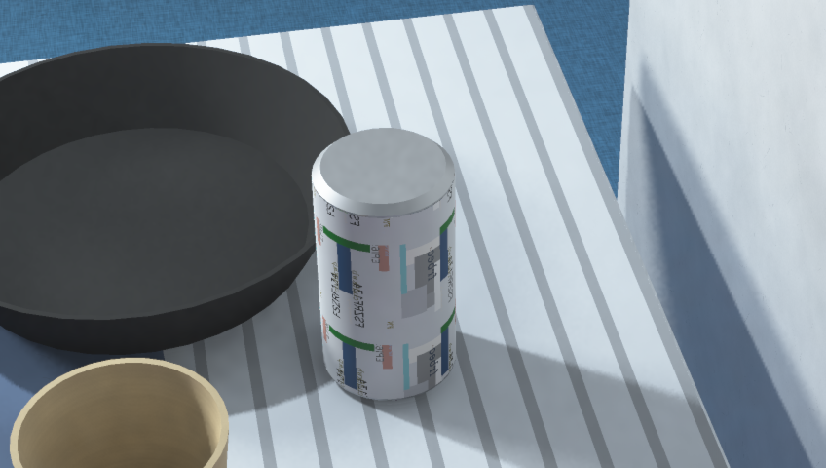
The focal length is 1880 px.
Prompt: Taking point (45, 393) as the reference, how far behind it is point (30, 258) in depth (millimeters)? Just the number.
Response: 230

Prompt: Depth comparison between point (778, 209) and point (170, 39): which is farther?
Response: point (170, 39)

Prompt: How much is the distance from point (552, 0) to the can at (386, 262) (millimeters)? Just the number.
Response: 1831

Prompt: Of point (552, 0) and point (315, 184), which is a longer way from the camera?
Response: point (552, 0)

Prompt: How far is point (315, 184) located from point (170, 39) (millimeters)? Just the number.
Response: 1767

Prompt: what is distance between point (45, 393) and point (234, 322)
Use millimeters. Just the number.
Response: 194

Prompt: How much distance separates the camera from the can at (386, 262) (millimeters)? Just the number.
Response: 858

